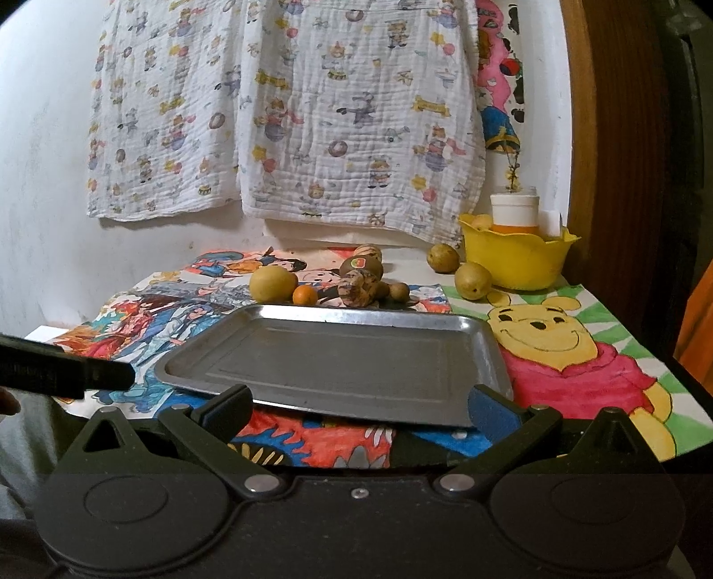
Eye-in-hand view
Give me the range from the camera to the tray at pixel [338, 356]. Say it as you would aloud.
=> thirty-two centimetres
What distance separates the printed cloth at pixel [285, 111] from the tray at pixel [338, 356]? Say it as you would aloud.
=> forty-nine centimetres
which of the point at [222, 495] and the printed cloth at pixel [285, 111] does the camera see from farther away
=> the printed cloth at pixel [285, 111]
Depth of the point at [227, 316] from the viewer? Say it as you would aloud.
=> thirty-eight centimetres
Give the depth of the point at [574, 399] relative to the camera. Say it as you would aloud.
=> twenty-five centimetres
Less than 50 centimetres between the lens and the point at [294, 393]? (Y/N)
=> Y
